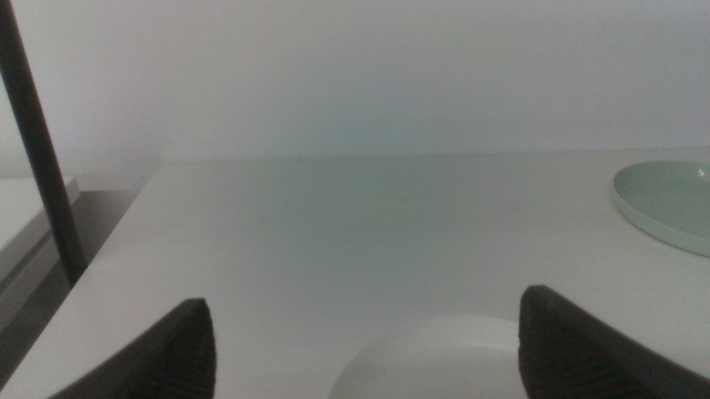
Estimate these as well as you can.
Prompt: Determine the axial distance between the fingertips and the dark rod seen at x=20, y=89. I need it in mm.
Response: Around 300 mm to go.

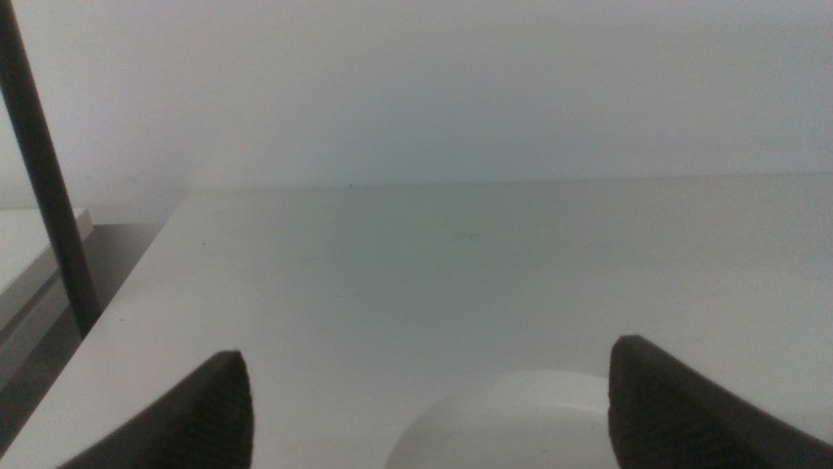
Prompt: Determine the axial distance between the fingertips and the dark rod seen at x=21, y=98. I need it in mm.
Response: Around 297 mm to go.

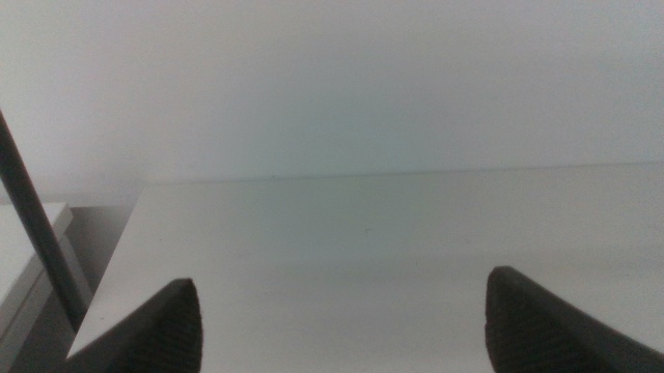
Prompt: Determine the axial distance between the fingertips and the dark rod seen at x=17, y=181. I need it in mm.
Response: Around 279 mm to go.

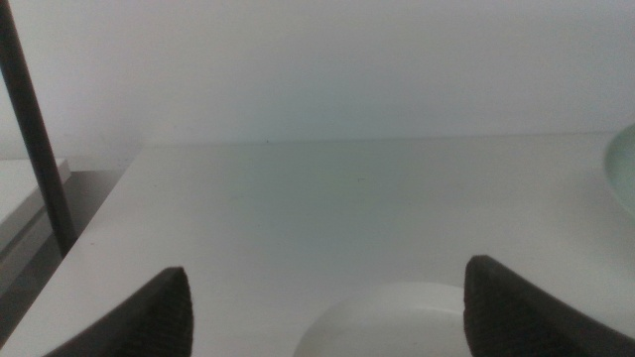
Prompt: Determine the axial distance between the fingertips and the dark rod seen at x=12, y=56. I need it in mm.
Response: Around 294 mm to go.

